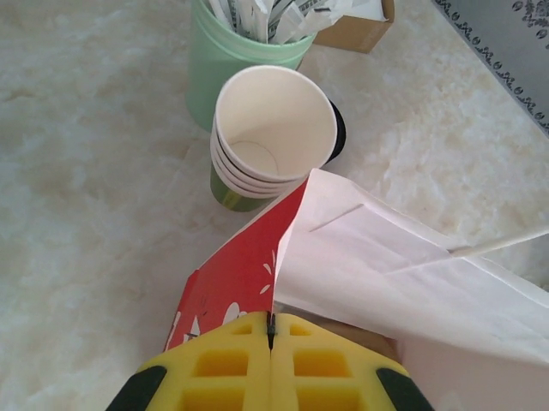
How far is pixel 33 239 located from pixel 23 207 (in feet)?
0.11

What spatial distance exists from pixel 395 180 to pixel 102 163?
35.1 cm

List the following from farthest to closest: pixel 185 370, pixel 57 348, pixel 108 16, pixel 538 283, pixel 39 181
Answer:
pixel 538 283 > pixel 108 16 > pixel 39 181 > pixel 57 348 > pixel 185 370

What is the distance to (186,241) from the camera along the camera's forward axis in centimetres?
35.0

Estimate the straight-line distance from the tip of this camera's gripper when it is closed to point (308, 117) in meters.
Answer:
0.20

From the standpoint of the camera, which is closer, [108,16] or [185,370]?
[185,370]

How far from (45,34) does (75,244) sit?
237 mm

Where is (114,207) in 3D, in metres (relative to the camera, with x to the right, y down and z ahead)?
(-0.156, -0.001, 0.339)

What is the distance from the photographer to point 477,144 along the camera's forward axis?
50.0 cm

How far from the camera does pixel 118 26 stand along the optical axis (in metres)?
0.39

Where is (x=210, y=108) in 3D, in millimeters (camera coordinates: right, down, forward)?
(-59, -102, 343)

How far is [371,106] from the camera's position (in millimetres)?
463

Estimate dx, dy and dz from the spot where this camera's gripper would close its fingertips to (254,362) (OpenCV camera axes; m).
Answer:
(-0.004, -0.004, -0.027)

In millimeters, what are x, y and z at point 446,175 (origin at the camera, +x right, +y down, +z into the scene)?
(248, -46, 468)

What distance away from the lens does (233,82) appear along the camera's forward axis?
23.2 centimetres

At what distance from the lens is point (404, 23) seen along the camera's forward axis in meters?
0.52

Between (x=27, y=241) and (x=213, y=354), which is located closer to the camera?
(x=213, y=354)

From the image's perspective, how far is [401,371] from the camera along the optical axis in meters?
0.06

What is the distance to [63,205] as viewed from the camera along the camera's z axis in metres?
0.33

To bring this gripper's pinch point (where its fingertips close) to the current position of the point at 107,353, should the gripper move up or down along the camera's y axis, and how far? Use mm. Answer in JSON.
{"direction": "down", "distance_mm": 99}

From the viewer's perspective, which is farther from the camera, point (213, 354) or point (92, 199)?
point (92, 199)

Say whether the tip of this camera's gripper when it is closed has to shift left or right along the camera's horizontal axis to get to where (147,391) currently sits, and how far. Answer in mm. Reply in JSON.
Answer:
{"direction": "left", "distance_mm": 21}

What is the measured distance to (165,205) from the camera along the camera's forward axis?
35.4cm

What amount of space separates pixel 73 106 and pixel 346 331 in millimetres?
364

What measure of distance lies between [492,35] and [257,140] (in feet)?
1.76

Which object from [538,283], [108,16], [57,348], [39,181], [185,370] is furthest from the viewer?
[538,283]

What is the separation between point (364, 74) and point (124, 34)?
12.37 inches
